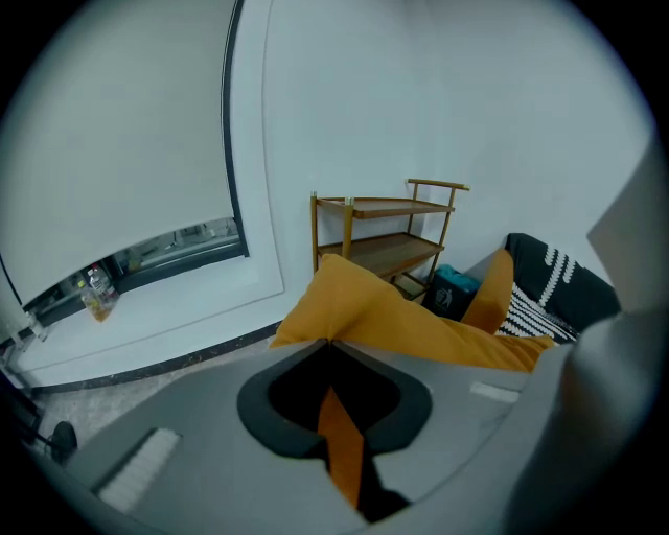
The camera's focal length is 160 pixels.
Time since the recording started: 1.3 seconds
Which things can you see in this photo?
I can see a gripper, a mustard-yellow cushion, a wooden shelf cart, a teal-and-black bag, black-and-white patterned fabric, bottles on a window sill and a pale window blind.
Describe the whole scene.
A gripper is in the foreground of a wide, round-edged view of a white-walled room. Beyond it are a mustard-yellow cushion, a wooden shelf cart near the corner and some black-and-white patterned fabric. On the left, bottles stand on the sill of a window with its pale blind mostly lowered.
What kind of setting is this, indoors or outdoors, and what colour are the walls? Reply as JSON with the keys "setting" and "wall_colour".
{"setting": "indoors", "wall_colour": "white"}
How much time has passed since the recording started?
1.3 seconds have passed since the recording started.
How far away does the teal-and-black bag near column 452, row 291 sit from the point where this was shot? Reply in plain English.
About 806 mm from the camera.
